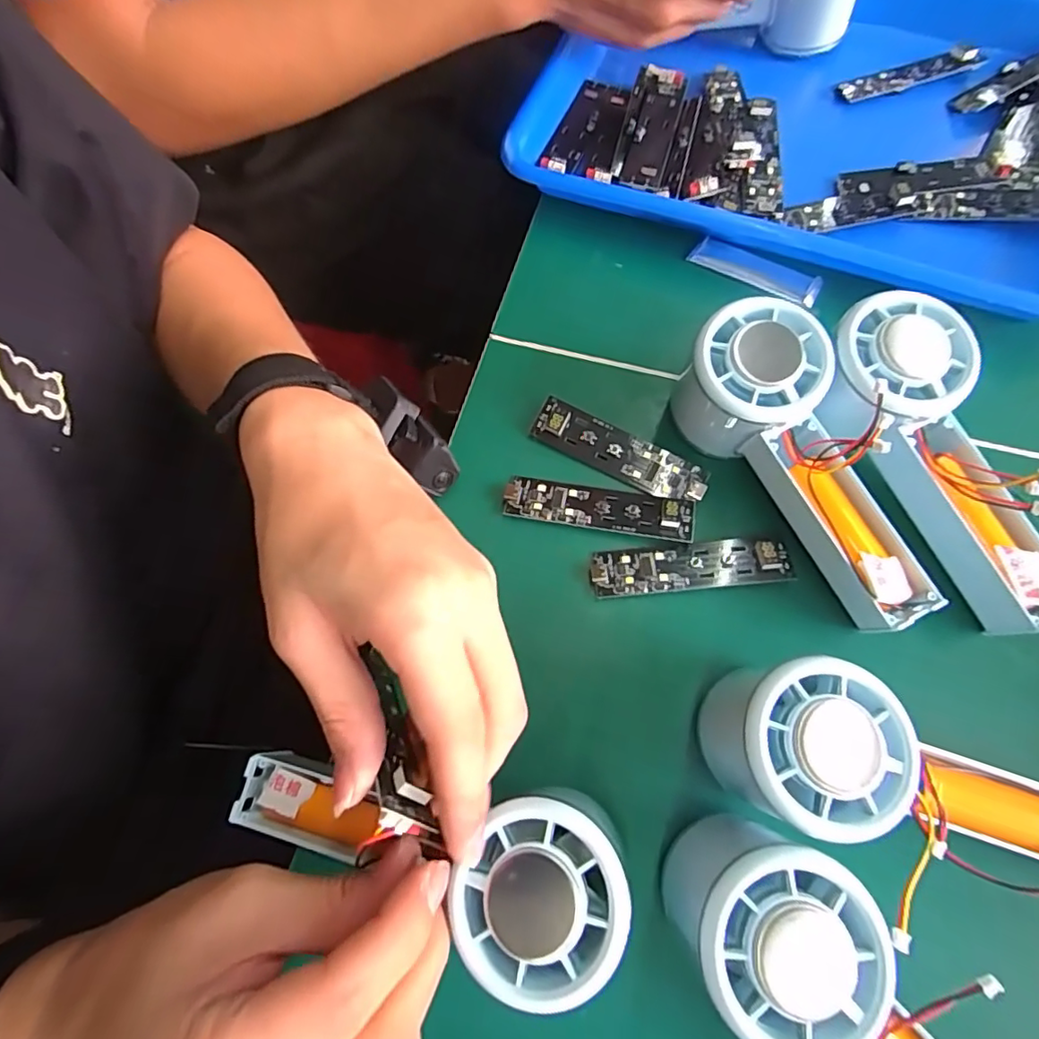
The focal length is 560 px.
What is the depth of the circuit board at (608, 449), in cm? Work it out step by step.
Endpoints: (537, 415), (704, 494)
Actual size ≈ 9.5 cm
Size in the image = √((704 - 537)² + (494 - 415)²) = 185 px
Depth = focal length · actual size / size in the image = 560 · 9.5 / 185 = 28.8 cm
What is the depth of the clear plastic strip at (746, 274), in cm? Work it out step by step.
Endpoints: (693, 248), (818, 295)
Actual size ≈ 7.7 cm
Size in the image = √((818 - 693)² + (295 - 248)²) = 134 px
Depth = focal length · actual size / size in the image = 560 · 7.7 / 134 = 32.2 cm
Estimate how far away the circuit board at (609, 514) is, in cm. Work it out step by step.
Endpoints: (502, 494), (693, 523)
Actual size ≈ 9.5 cm
Size in the image = √((693 - 502)² + (523 - 494)²) = 193 px
Depth = focal length · actual size / size in the image = 560 · 9.5 / 193 = 27.6 cm
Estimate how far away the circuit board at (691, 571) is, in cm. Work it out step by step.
Endpoints: (589, 578), (791, 558)
Actual size ≈ 9.5 cm
Size in the image = √((791 - 589)² + (578 - 558)²) = 203 px
Depth = focal length · actual size / size in the image = 560 · 9.5 / 203 = 26.2 cm
